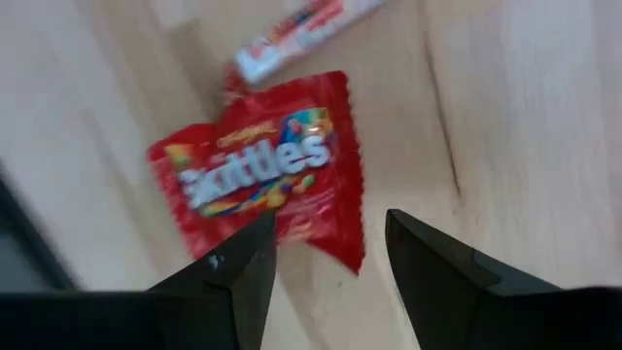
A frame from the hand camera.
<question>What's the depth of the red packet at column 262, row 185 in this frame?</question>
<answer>Approx. 11.5 cm</answer>
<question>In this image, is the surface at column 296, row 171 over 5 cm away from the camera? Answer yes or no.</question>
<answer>Yes</answer>
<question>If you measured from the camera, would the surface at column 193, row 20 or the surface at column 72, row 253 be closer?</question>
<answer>The surface at column 193, row 20</answer>
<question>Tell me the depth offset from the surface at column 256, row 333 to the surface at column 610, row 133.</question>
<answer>Approx. 3.0 cm</answer>
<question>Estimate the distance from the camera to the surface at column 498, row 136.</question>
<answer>Approx. 11.3 cm</answer>
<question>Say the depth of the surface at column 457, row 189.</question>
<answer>Approx. 12.1 cm</answer>
